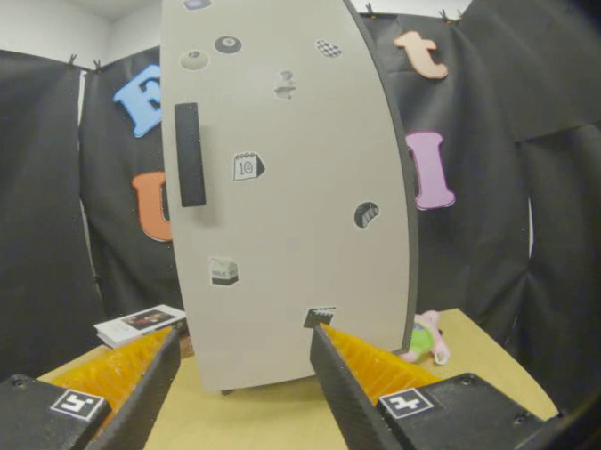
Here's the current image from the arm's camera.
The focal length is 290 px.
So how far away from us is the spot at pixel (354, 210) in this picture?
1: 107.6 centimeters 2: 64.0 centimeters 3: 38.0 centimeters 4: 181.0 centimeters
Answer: 3
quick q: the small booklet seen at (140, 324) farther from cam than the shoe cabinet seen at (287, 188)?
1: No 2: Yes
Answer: 2
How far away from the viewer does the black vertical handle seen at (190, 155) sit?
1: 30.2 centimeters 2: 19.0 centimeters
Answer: 1
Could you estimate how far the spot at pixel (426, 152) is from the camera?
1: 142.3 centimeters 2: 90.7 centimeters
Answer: 2
